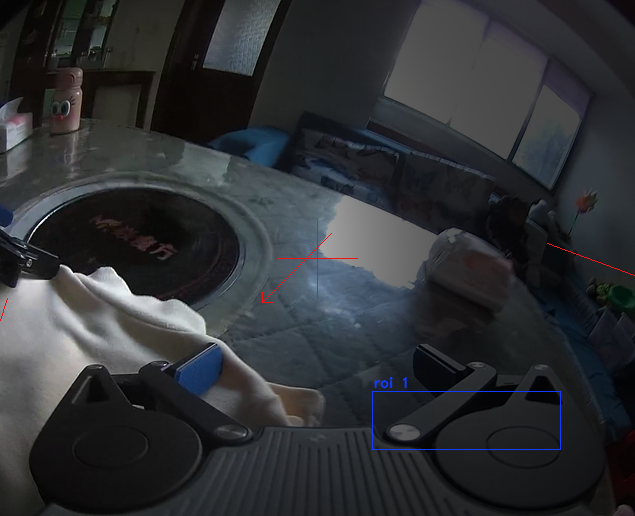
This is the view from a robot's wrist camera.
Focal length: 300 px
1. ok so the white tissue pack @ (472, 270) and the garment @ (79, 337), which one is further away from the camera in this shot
The white tissue pack.
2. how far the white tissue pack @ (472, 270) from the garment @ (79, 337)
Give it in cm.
39.6cm.
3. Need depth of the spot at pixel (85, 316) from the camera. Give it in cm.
13.3cm.
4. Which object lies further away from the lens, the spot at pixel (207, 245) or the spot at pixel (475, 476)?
The spot at pixel (207, 245).
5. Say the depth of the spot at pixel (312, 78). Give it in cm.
161.4cm.
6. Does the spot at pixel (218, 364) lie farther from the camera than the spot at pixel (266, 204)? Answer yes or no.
No.
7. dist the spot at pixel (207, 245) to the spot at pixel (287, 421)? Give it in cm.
19.7cm.
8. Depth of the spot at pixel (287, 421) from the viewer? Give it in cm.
12.7cm.
